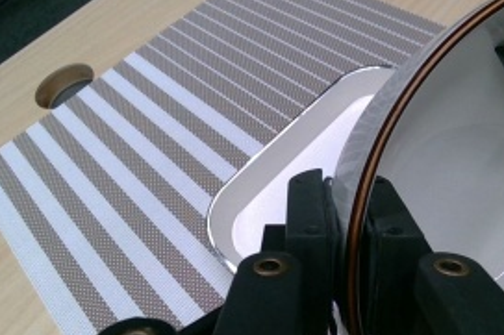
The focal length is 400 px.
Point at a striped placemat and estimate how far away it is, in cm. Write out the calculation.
Position in the image: (99, 189)
Opposite edges: (31, 282), (406, 13)
Apparent size = √((406 - 31)² + (282 - 13)²) = 462 px
Real size ≈ 30.1 cm
Distance from the camera = focal length · real size / apparent size = 400 · 30.1 / 462 = 26.1 cm
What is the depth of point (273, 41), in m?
0.30
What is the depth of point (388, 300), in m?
0.08
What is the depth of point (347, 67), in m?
0.27
